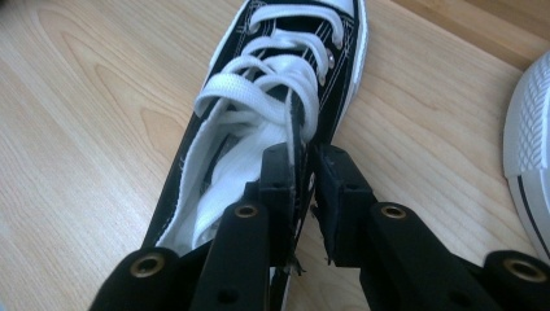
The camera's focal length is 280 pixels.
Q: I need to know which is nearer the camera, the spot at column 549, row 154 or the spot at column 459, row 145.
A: the spot at column 549, row 154
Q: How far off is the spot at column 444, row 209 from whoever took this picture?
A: approximately 157 mm
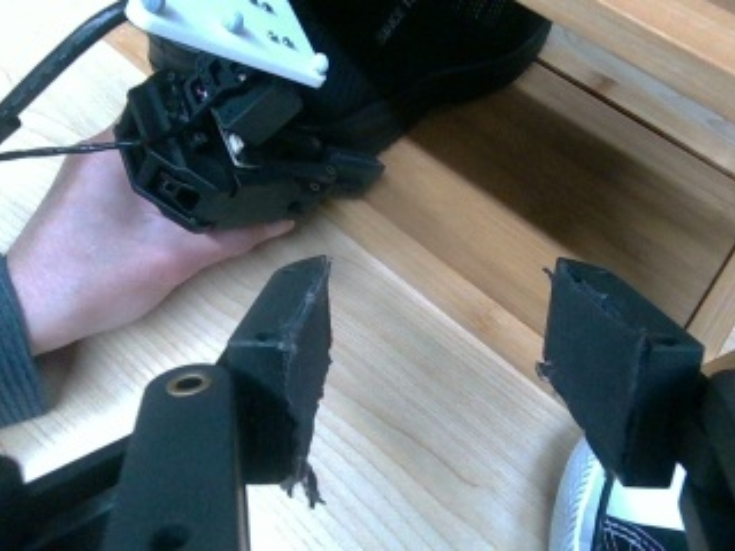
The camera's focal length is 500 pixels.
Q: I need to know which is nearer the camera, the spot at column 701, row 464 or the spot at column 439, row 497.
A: the spot at column 701, row 464
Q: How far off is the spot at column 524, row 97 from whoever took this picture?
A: approximately 354 mm
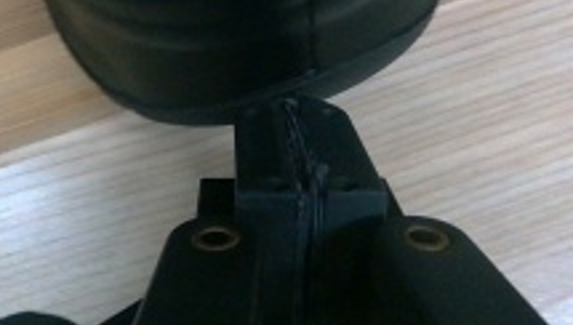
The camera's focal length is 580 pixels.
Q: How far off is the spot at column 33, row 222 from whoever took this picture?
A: approximately 126 mm
